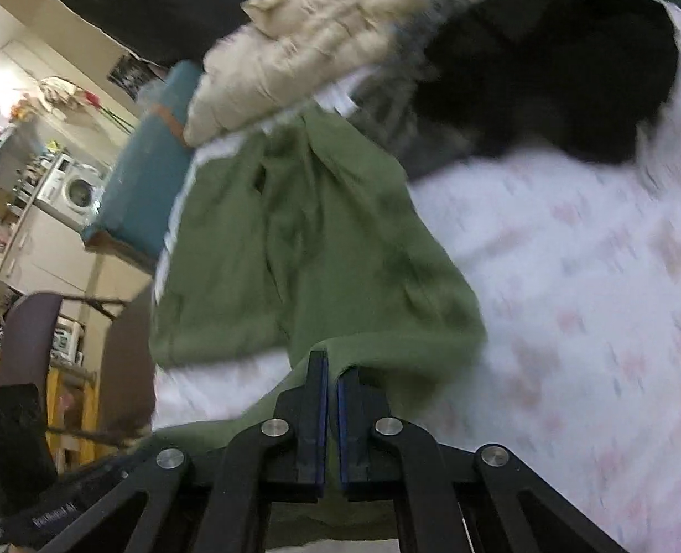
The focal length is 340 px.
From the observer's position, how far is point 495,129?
0.389m

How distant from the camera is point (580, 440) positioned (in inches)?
8.71

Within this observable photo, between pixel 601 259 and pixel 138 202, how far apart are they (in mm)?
845

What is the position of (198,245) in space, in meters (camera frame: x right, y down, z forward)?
(-0.277, -0.060, 0.627)

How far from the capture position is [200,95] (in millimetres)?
774

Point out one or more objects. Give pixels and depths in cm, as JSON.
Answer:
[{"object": "dark slit", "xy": [261, 177], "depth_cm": 61.3}, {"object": "washing machine", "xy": [79, 191], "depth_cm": 218.9}]

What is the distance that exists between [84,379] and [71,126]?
2.332 meters

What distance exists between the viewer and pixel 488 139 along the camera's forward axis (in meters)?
0.403

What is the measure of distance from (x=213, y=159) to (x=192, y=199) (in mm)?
106

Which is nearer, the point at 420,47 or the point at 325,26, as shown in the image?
the point at 420,47

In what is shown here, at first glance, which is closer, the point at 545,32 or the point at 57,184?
the point at 545,32

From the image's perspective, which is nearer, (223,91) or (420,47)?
(420,47)

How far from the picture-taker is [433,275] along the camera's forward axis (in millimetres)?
345

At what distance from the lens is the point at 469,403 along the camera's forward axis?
11.82 inches

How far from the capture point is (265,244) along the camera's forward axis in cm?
53.1

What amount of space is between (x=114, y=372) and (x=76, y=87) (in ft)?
9.613

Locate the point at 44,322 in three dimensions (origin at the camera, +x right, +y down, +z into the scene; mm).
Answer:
(-859, 137, 710)

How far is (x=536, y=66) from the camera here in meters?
0.310
